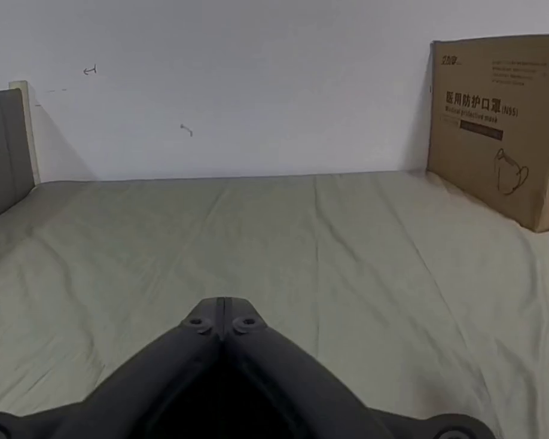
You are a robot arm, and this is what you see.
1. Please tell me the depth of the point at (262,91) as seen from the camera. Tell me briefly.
The camera is 1.074 m from the point at (262,91).
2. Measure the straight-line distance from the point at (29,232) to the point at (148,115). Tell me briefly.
About 0.567 m apart.
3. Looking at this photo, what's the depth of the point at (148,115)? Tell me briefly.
The depth is 1.046 m.
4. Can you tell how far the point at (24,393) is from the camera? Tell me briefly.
0.310 m or so.
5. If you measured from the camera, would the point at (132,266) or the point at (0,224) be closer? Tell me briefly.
The closer one is the point at (132,266).
